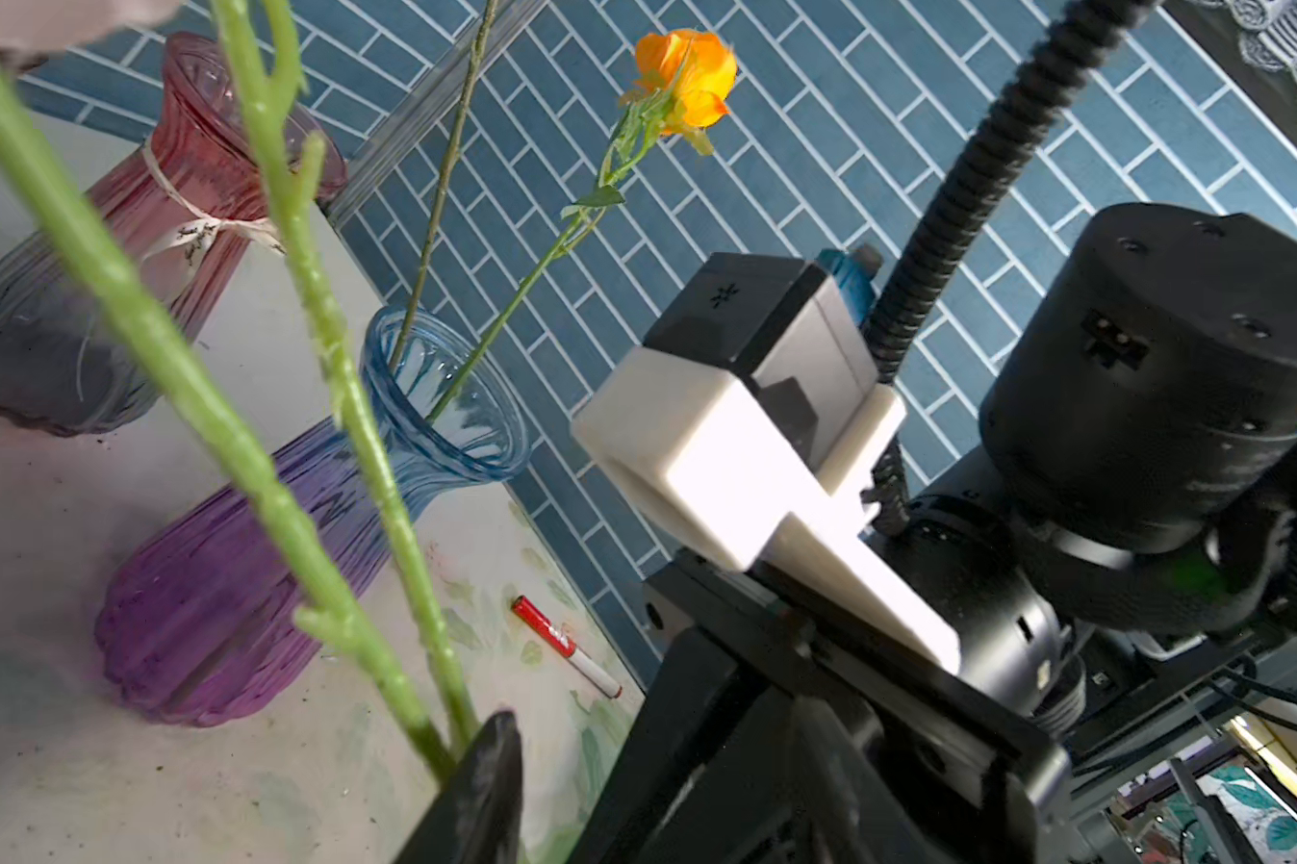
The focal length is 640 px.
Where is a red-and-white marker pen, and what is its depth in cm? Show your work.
Pixel: (528, 612)
Opposite edges: (514, 599), (619, 695)
Apparent span = sqrt((619 - 514)^2 + (695 - 599)^2) = 142 px
Real span ≈ 14.9 cm
Distance from the camera = focal length * real span / apparent span = 640 * 14.9 / 142 = 67.2 cm
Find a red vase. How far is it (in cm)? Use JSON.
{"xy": [35, 351], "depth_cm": 35.0}
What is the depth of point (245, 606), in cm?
31.8
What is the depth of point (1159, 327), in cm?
11.8
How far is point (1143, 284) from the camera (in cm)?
12.3
